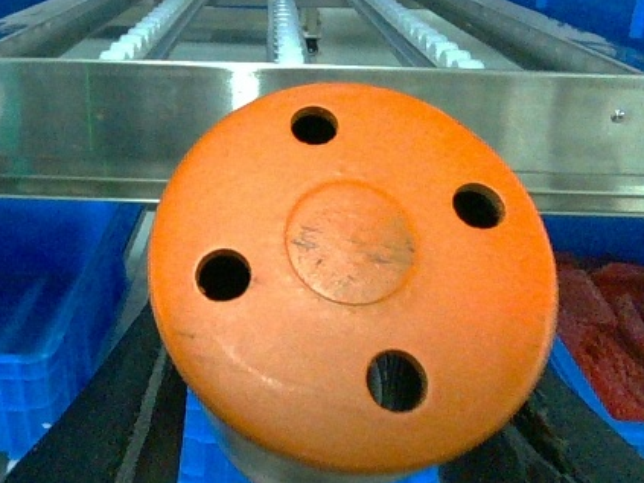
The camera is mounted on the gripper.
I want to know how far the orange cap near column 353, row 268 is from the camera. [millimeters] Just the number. 64
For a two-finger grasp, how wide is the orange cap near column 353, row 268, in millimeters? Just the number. 44
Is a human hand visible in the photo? No, none is visible.
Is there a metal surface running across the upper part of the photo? Yes, a shiny metal panel extends across the upper part of the photo.
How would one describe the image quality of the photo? The image is somewhat soft and grainy, with limited fine detail.
